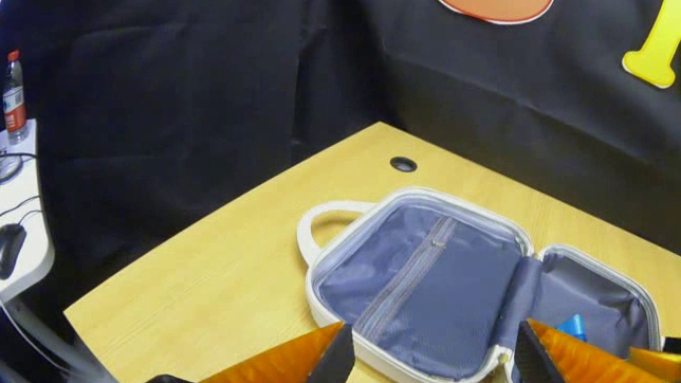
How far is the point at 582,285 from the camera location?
353mm

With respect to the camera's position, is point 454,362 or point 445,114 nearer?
point 454,362

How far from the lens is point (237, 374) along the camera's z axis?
10.2cm

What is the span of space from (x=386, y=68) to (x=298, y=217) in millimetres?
421

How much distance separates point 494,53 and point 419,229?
41.8 centimetres

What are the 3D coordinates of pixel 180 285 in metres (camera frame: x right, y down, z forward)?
(-0.187, 0.113, 0.333)

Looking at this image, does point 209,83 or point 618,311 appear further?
point 209,83

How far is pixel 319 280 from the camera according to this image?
306 millimetres

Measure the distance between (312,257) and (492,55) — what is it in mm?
510

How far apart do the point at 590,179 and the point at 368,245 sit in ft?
1.587

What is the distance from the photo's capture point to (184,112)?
0.679 metres

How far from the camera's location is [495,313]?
0.951ft

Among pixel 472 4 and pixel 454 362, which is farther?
pixel 472 4

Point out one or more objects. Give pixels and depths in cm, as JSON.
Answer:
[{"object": "table", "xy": [214, 301], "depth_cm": 32.5}, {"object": "suitcase", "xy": [404, 279], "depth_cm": 31.9}]

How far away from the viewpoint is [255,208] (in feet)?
1.474

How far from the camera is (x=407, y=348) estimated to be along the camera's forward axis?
25.3 cm

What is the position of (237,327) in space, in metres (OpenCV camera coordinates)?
(-0.114, 0.150, 0.305)

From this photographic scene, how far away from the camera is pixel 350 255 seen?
337 mm
